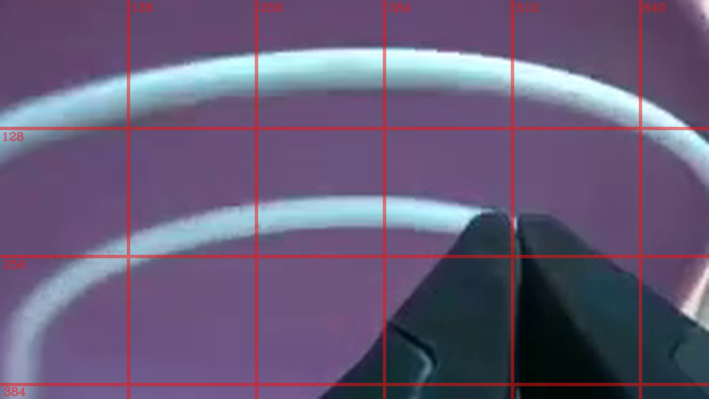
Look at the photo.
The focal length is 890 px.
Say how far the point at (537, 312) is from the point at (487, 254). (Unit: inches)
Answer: 0.3 in
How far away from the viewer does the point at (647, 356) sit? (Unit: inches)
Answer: 2.7 in
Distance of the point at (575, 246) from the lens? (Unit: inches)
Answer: 3.7 in
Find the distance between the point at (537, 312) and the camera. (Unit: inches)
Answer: 3.4 in
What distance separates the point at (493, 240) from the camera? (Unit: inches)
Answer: 3.8 in
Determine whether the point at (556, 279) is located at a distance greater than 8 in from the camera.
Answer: No
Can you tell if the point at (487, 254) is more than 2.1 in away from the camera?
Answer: Yes
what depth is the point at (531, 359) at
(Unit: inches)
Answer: 3.5 in
